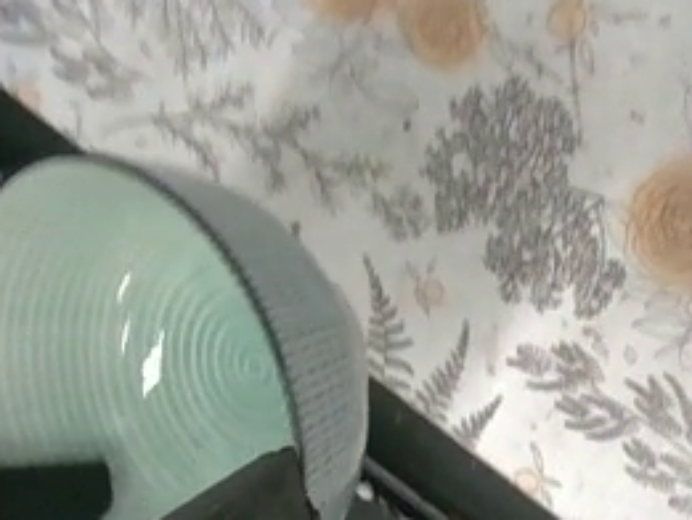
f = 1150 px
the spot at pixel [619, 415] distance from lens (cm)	37.6
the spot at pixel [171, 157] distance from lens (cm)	43.8
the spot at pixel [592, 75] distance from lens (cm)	37.0
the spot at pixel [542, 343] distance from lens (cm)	38.5
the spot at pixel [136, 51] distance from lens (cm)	43.9
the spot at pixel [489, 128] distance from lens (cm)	38.6
